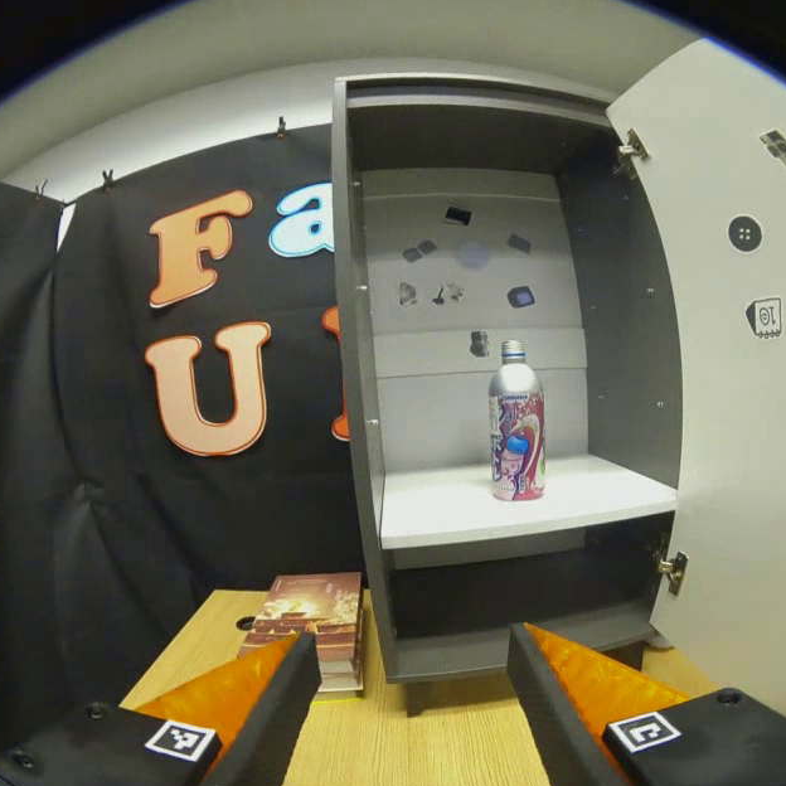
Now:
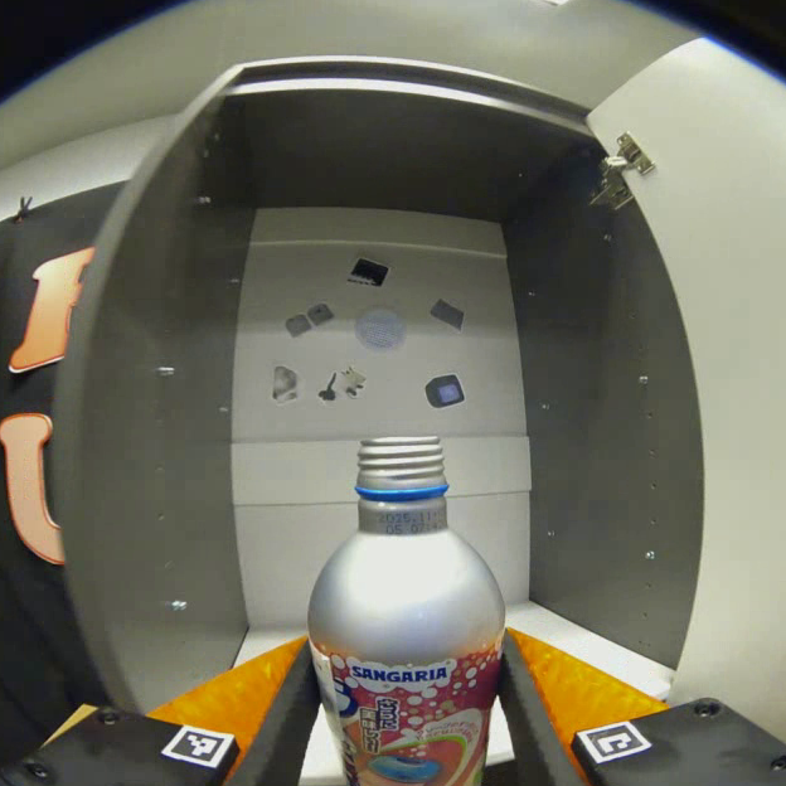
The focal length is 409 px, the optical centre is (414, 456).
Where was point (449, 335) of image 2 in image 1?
[521, 258]
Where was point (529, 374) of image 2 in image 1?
[582, 286]
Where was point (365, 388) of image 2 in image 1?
[465, 296]
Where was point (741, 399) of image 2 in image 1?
[695, 305]
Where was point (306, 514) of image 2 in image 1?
[429, 384]
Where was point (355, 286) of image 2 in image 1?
[449, 226]
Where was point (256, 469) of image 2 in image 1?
[391, 352]
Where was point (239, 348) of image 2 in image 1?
[371, 271]
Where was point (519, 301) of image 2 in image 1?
[571, 233]
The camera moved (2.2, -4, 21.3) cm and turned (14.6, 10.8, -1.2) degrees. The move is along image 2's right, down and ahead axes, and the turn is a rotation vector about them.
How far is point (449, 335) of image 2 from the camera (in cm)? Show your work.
In image 1: (521, 258)
Lens distortion: too large to triangulate
Depth ≈ 50.7 cm
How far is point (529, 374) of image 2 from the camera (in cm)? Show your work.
In image 1: (582, 286)
Lens distortion: too large to triangulate
Depth ≈ 49.7 cm
